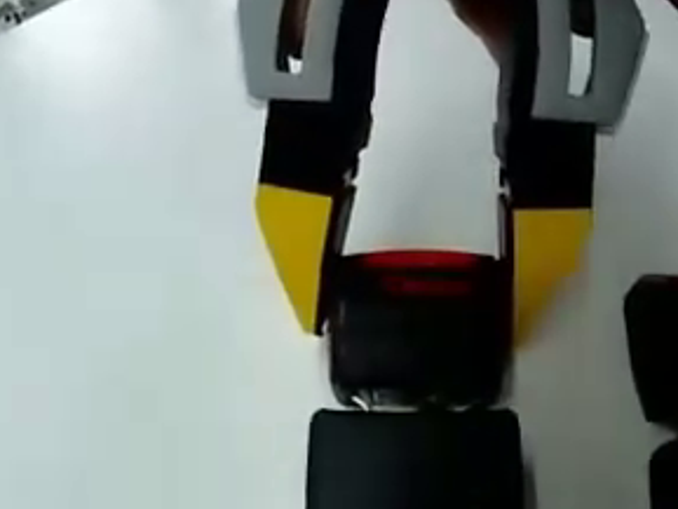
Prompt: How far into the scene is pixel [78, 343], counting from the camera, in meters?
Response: About 0.178 meters

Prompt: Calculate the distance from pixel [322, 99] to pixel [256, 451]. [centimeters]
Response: About 10.1 centimeters

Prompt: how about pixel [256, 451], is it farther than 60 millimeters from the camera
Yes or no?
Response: Yes

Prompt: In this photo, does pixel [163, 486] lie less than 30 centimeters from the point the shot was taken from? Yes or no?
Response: Yes

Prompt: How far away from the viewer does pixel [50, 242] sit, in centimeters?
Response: About 22.1 centimeters

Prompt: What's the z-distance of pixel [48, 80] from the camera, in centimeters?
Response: About 36.4 centimeters

